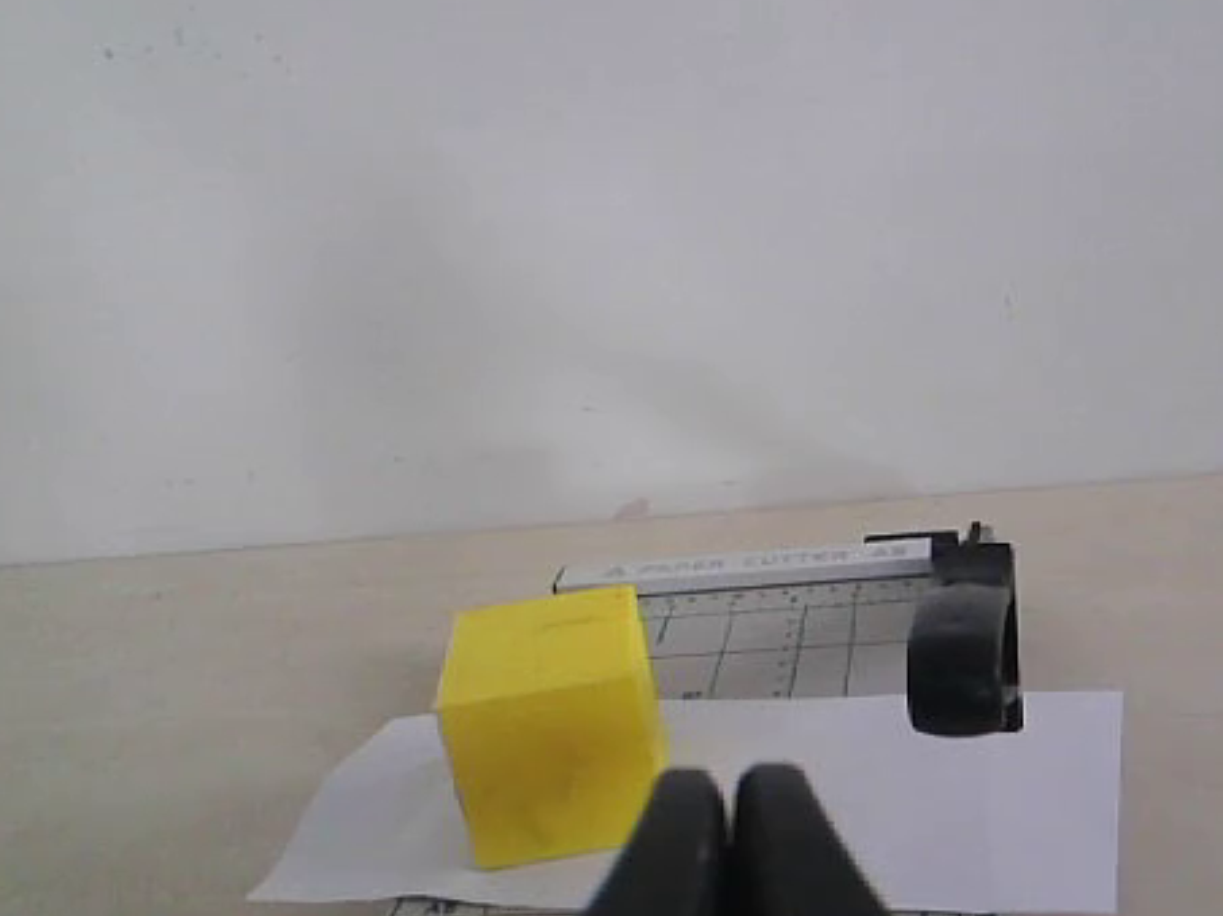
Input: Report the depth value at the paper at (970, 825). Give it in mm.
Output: Maybe 391 millimetres.
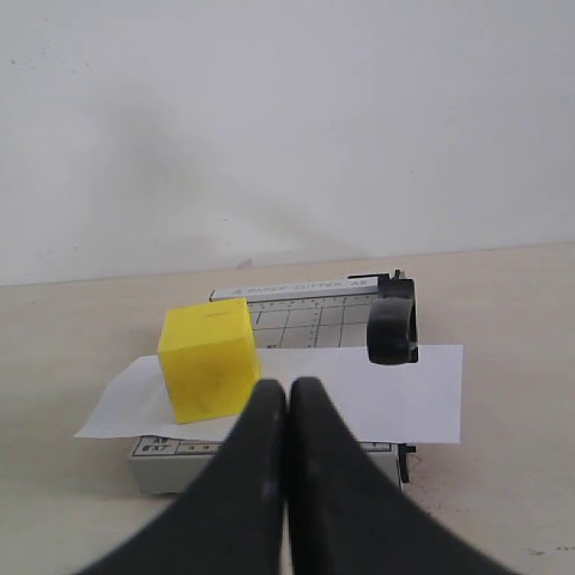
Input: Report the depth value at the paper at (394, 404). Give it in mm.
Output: Maybe 391 millimetres.
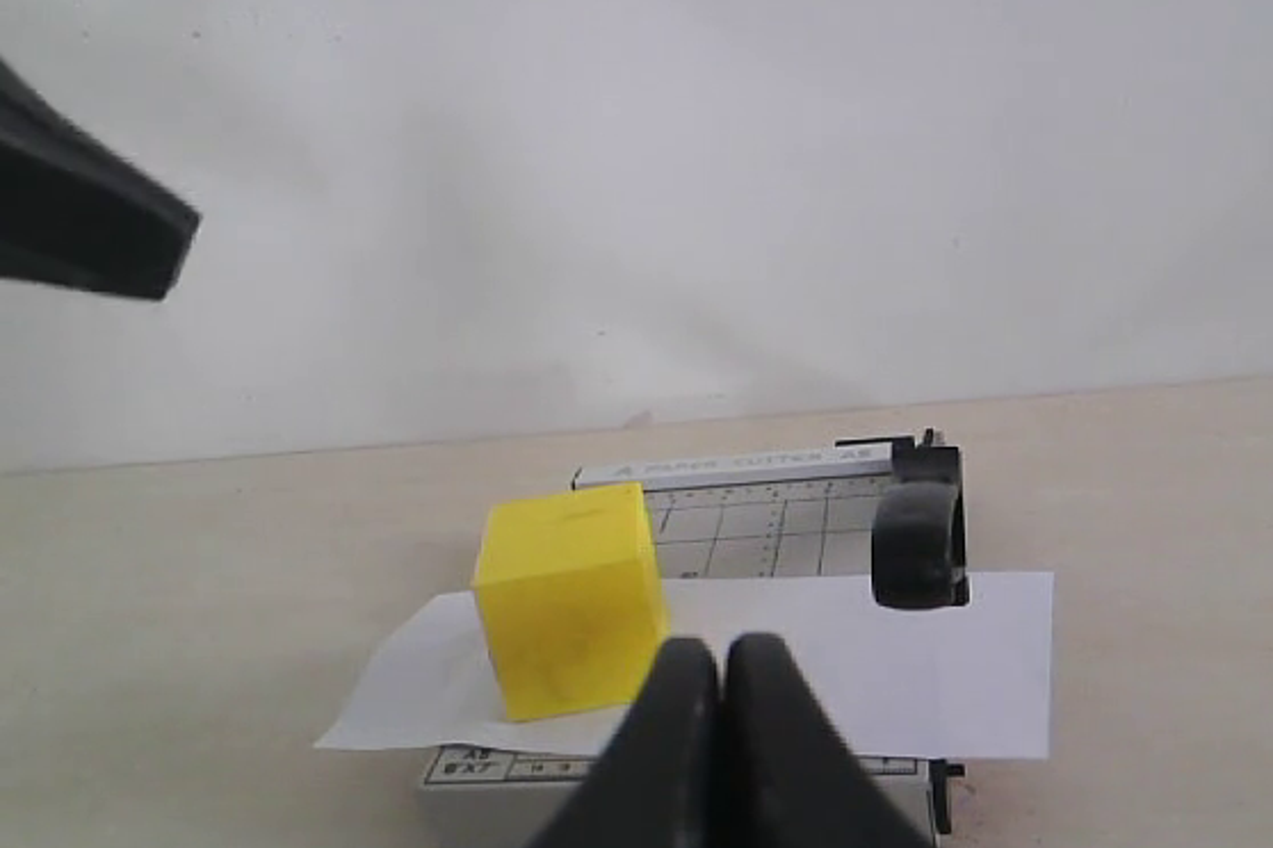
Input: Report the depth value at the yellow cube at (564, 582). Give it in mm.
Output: Maybe 390 millimetres.
